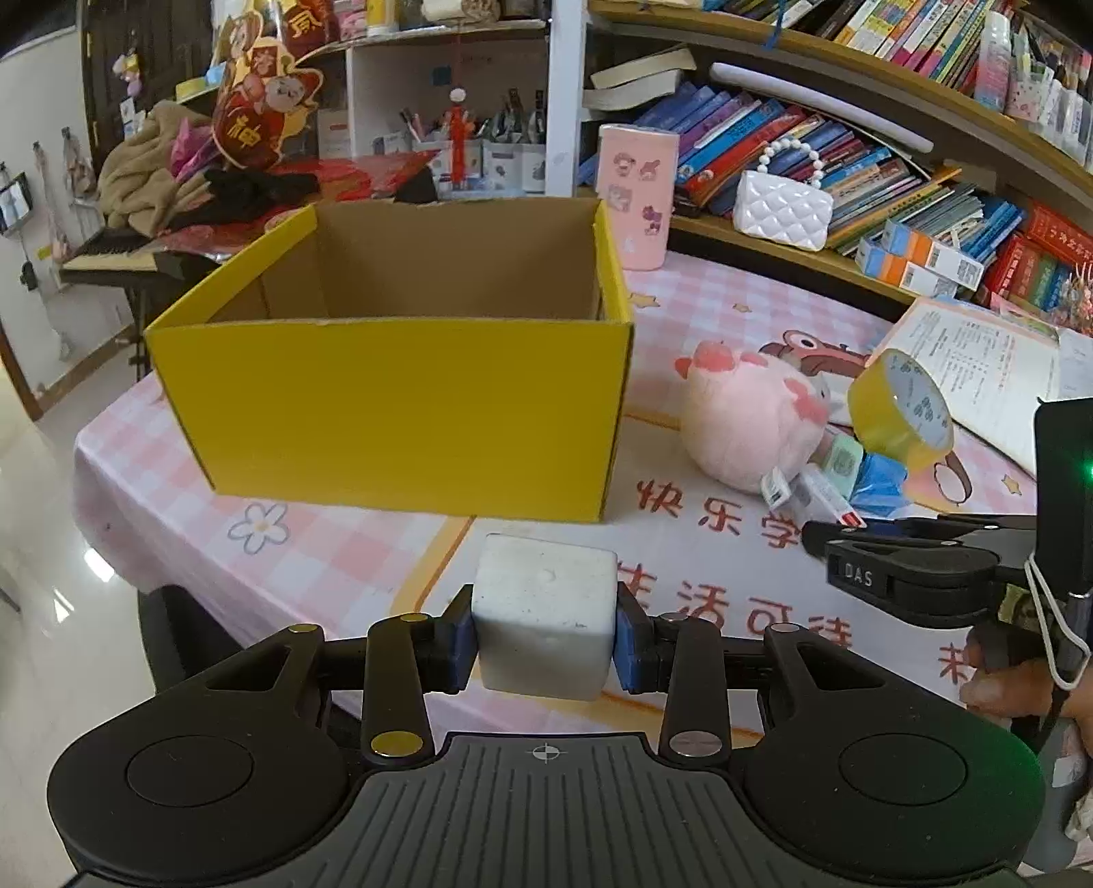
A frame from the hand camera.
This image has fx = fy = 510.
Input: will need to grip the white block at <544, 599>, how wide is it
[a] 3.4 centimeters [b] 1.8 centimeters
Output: [a]
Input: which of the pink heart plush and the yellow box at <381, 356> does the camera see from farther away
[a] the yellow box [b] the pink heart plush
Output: [b]
